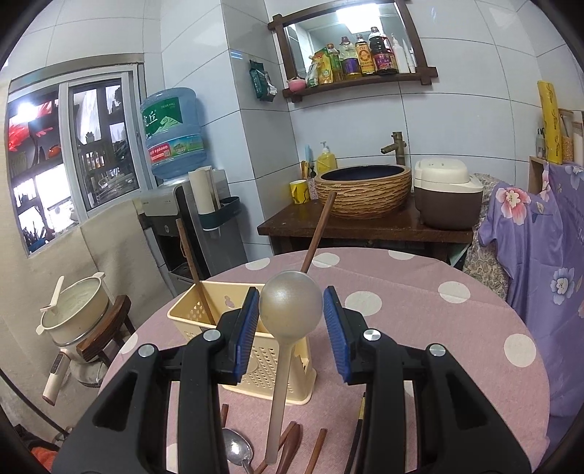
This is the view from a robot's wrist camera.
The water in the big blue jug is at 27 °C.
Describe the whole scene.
A table with a pink, white-dotted cloth stands in a white-tiled room, holding a cream box and several utensils. Behind it is a dark wooden counter with a woven basin and a white and brown pot-like appliance, below a mirror with a shelf of bottles. A window and a large blue water jug are on the left, and a purple floral cloth hangs on the right.

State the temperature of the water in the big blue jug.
27 °C

Which has more distance from the camera: the spot at pixel 157,117 or the spot at 438,328?
The spot at pixel 157,117 is the farther one.

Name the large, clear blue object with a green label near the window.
A water jug

Depth reading at the spot at pixel 197,69 in mm?
755 millimeters, roughly.

Q: distance between the grey spoon at 289,306 and the spot at 270,358 in mm?
Around 109 millimeters.

Depth reading at the grey spoon at 289,306 in mm?
I'd say 112 millimeters.

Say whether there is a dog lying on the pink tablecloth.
No, there isn't.

